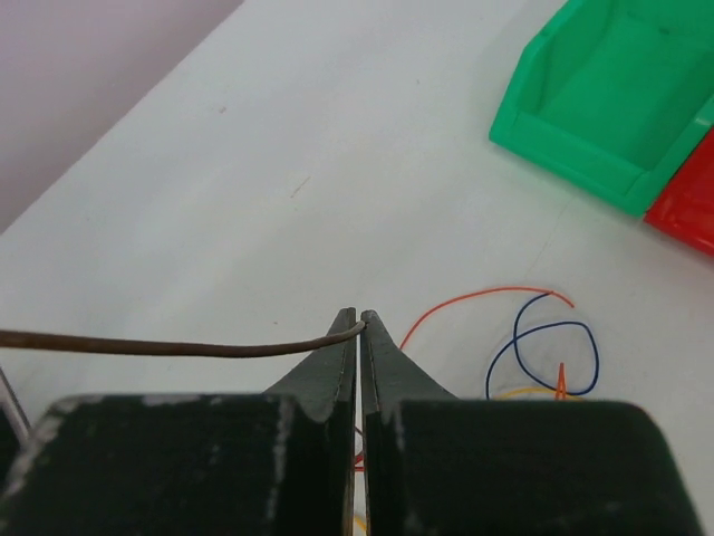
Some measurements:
> Tell me how far into the scene the point at column 437, row 66 sits, measured from the camera.
About 40.1 centimetres
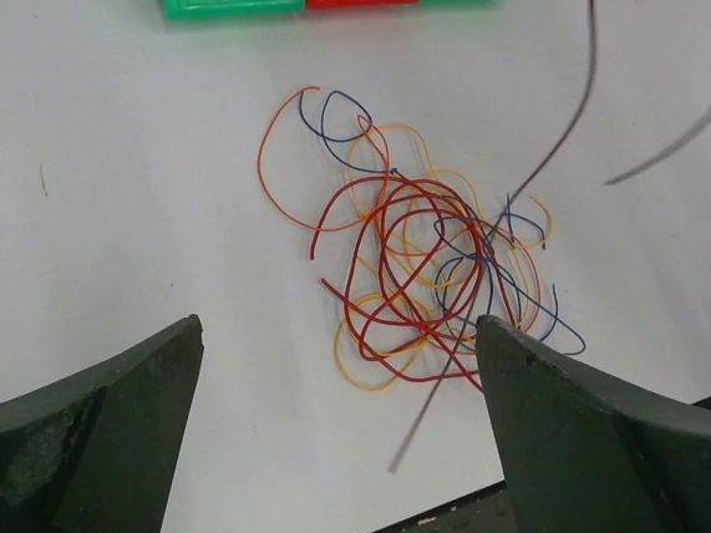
> Tell me how far into the scene the point at column 674, row 0 sits, measured from the camera.
About 63.5 centimetres
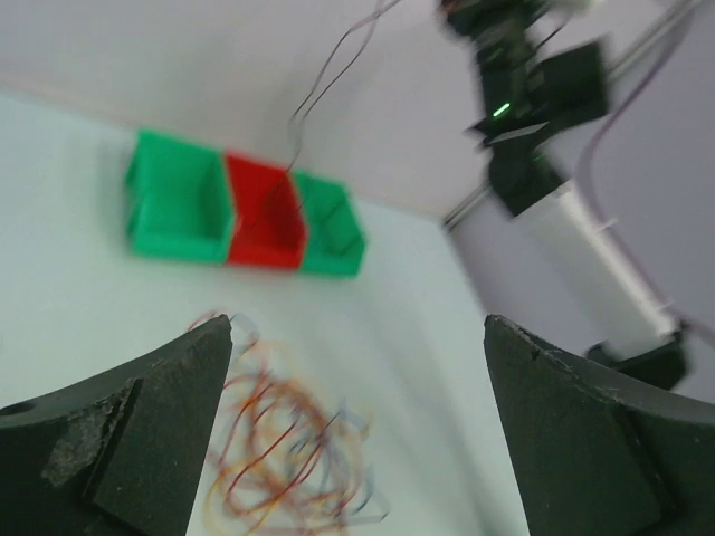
> Tell me how far into the scene the point at column 540, row 437 sits, measured from the camera.
About 10.4 centimetres
